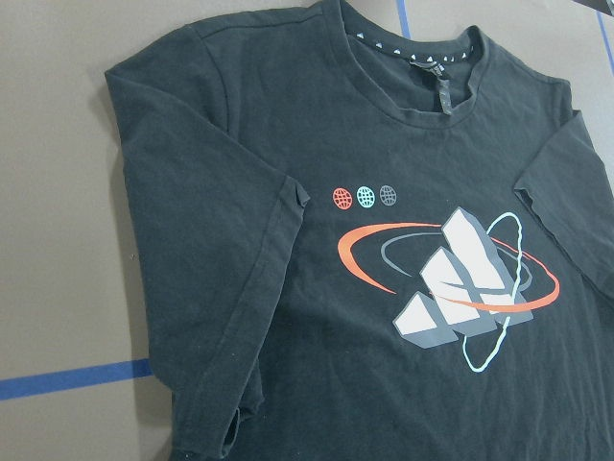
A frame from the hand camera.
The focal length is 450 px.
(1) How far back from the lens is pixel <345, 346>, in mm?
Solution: 317 millimeters
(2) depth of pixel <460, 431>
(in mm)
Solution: 349 millimeters
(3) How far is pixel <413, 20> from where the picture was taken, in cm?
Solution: 44.4 centimeters
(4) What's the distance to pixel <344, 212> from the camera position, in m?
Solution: 0.346 meters
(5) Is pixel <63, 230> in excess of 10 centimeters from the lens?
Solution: yes
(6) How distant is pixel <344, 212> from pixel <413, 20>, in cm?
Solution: 23.2 centimeters
